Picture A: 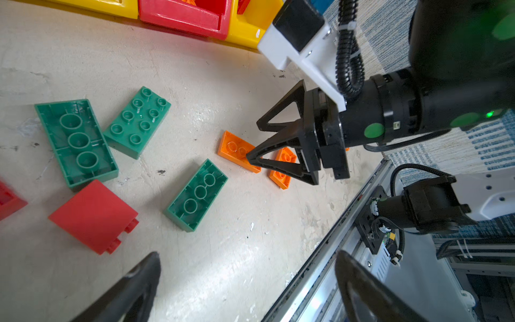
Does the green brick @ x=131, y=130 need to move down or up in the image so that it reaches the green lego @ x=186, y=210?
Down.
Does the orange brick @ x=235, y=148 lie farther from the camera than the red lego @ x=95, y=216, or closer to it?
Farther.
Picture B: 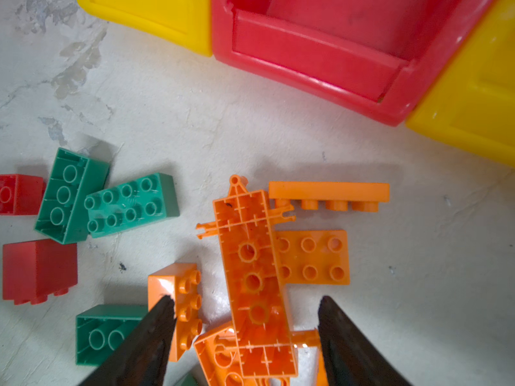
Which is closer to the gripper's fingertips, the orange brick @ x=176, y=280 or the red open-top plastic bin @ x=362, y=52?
The orange brick.
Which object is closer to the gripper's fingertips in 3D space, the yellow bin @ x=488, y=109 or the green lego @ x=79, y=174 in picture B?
The yellow bin.
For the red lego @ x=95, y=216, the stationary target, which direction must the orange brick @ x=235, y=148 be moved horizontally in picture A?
Left.
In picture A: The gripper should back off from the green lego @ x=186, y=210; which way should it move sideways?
Right.
